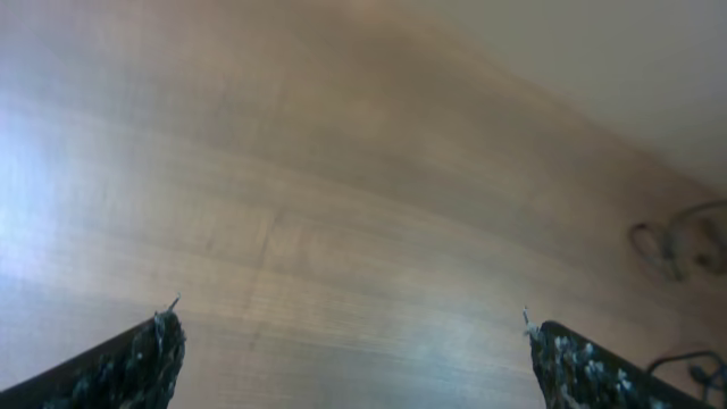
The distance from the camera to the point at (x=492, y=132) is 0.45 metres.
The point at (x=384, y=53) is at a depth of 0.40 metres.
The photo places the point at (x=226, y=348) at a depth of 0.29 metres.
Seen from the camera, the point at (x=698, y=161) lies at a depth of 0.62 metres.
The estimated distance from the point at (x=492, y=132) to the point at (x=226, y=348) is 0.37 metres.
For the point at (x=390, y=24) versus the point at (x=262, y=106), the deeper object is the point at (x=390, y=24).
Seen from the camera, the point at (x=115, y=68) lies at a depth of 0.29 metres.
